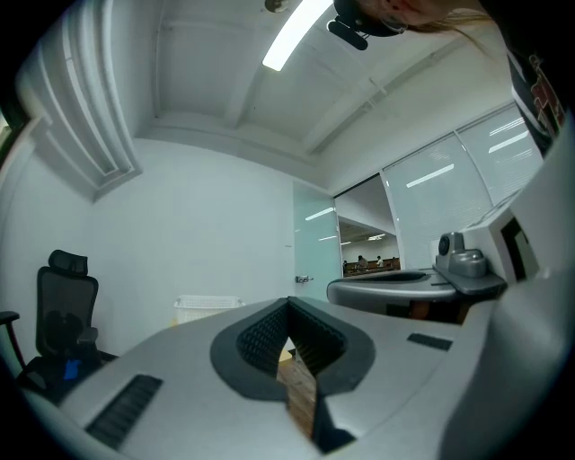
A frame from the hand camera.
At what distance from the camera does the point at column 314, row 312 appear?
[1] 0.04 metres [2] 0.08 metres

2

Which is farther out, the point at column 185, row 160 or the point at column 375, row 143?
[1] the point at column 375, row 143 [2] the point at column 185, row 160

1

Compare the point at column 312, row 178 with the point at column 363, row 152: which one is closer to the camera?
[1] the point at column 363, row 152 [2] the point at column 312, row 178

1

From the camera, how far is the point at column 305, row 163?
[1] 4.37 metres [2] 2.66 metres

2

Say how far the point at column 314, row 312 is from the point at column 375, row 143.
[1] 2.62 metres [2] 1.48 metres [3] 0.84 metres

1

How distant is the point at column 305, row 163 from the point at column 363, row 152?
[1] 0.83 metres [2] 0.59 metres [3] 1.17 metres [4] 1.64 metres

3

Estimate the camera's range to the point at column 300, row 139.
[1] 2.53 metres [2] 1.35 metres

1

